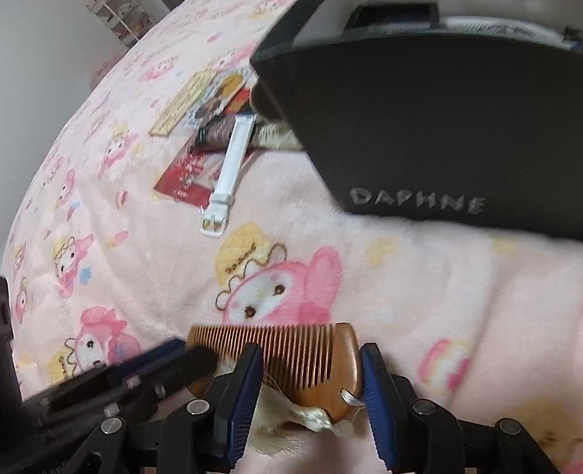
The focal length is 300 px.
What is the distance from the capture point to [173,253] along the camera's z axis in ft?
0.685

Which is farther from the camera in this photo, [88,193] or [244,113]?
[88,193]

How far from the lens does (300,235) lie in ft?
0.560

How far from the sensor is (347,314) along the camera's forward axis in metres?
0.137

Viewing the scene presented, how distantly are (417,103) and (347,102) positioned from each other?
0.026 meters

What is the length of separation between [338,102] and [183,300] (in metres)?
0.152

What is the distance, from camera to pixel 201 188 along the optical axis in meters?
0.234

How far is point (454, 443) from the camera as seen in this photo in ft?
0.167

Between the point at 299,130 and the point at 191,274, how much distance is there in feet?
0.390

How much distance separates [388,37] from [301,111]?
5.0 centimetres

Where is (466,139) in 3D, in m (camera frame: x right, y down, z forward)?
(0.065, -0.039, 0.095)

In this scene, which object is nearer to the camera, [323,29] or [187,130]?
[323,29]

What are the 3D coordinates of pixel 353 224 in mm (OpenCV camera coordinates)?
(34, -7, 164)

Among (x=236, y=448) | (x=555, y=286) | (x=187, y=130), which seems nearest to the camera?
(x=236, y=448)

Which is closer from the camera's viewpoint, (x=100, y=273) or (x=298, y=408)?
(x=298, y=408)

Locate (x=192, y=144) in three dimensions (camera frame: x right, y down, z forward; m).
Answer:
(-0.096, -0.091, 0.270)

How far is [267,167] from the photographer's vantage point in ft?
0.689

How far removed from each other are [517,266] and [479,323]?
1.42 inches

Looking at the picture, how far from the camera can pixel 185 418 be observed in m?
0.067

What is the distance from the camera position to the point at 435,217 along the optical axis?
0.149 metres

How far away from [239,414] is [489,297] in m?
0.113

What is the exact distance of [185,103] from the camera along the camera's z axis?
32.5 cm

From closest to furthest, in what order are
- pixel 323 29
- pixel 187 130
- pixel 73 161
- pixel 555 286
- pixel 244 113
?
1. pixel 555 286
2. pixel 323 29
3. pixel 244 113
4. pixel 187 130
5. pixel 73 161
